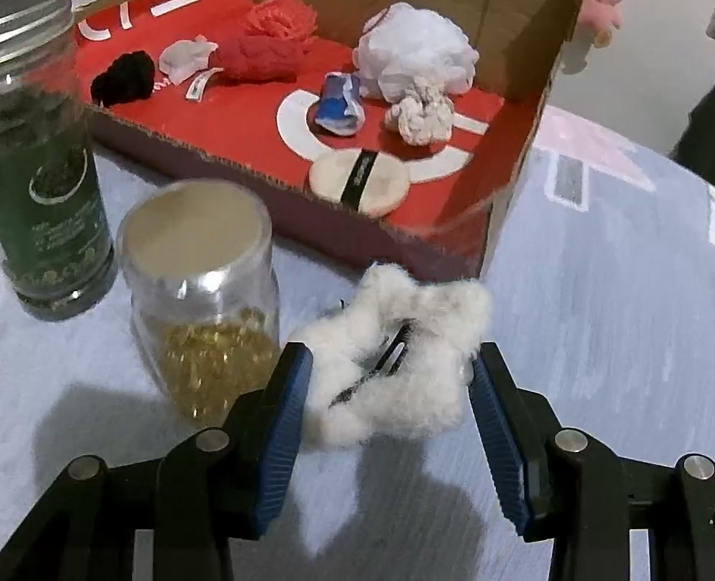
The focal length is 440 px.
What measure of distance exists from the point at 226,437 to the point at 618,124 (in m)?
1.330

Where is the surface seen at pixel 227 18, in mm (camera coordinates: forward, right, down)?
(373, -136, -268)

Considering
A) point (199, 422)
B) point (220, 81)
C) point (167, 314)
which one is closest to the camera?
point (167, 314)

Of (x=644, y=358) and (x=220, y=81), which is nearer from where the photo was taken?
(x=644, y=358)

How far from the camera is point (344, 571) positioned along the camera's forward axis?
0.121 metres

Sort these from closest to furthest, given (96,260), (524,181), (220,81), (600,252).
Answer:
(96,260), (600,252), (524,181), (220,81)

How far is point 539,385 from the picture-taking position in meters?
0.173

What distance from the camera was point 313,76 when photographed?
1.075ft

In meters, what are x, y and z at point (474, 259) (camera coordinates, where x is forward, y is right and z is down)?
(0.156, 0.042, -0.011)

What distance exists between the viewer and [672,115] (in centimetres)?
94.7

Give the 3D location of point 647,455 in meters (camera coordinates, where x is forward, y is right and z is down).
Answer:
(0.151, 0.121, 0.075)

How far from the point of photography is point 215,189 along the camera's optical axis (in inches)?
4.49

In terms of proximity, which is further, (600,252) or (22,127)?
(600,252)

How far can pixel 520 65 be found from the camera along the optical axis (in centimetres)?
32.3

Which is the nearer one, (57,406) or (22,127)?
(22,127)

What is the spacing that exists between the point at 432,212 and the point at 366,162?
44mm

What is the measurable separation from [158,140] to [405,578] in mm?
207

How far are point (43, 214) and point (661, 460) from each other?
0.263m

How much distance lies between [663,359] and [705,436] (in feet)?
0.156

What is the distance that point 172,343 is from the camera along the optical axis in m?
0.110

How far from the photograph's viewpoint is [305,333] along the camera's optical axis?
13.4cm

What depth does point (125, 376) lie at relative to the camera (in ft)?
0.507

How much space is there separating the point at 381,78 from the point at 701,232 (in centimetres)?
27.1
